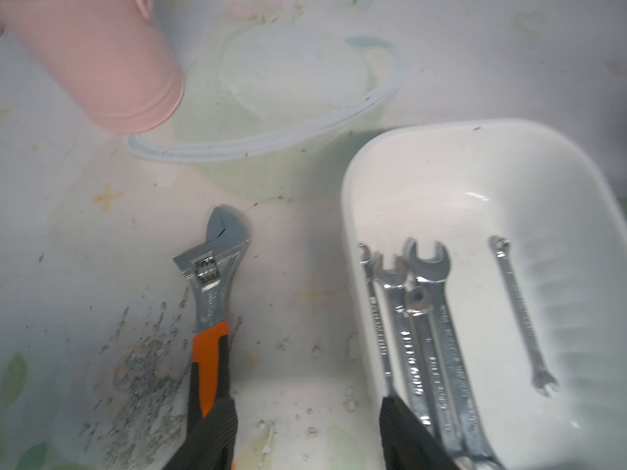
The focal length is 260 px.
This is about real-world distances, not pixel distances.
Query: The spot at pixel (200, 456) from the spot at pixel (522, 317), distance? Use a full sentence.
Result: From the spot at pixel (200, 456) to the spot at pixel (522, 317) it is 9.3 inches.
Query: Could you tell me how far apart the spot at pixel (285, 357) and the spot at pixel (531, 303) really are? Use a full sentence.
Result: The direct distance between the spot at pixel (285, 357) and the spot at pixel (531, 303) works out to 7.7 inches.
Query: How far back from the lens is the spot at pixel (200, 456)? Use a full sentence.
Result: Relative to the camera, the spot at pixel (200, 456) sits at a depth of 2.4 inches.
